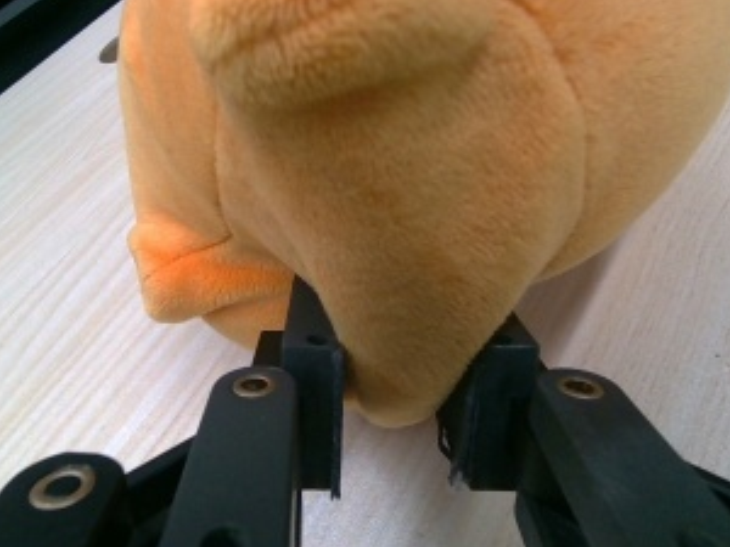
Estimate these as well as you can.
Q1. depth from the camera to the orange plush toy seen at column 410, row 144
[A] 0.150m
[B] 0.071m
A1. [B] 0.071m

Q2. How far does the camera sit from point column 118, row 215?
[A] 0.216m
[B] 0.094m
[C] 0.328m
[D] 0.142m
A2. [A] 0.216m

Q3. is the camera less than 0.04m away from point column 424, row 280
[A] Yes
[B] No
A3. [B] No

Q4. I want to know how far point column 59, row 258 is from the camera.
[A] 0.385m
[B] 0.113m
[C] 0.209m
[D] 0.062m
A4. [C] 0.209m

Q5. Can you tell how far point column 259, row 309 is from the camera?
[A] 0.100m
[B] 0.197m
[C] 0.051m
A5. [A] 0.100m

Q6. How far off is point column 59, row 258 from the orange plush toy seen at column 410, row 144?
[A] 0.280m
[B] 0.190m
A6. [B] 0.190m

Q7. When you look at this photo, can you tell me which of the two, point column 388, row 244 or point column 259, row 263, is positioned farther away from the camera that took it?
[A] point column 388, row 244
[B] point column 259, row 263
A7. [B] point column 259, row 263

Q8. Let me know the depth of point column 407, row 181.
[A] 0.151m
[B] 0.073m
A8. [B] 0.073m

